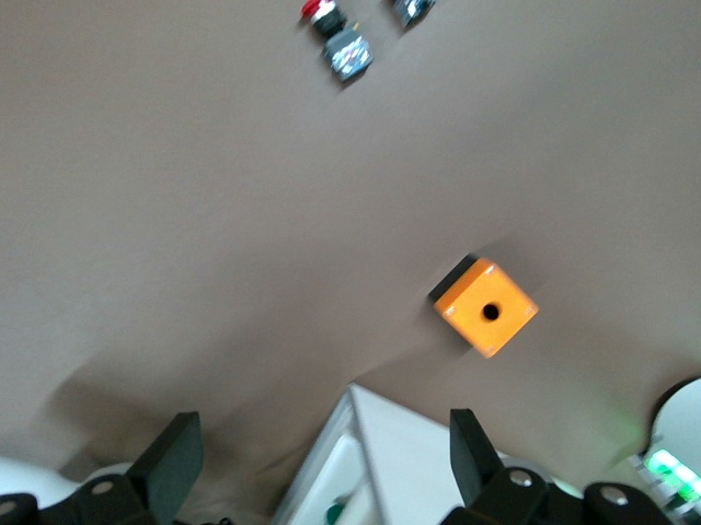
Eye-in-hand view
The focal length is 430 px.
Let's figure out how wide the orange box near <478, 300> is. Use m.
about 0.098 metres
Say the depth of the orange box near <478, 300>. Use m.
about 0.438 metres
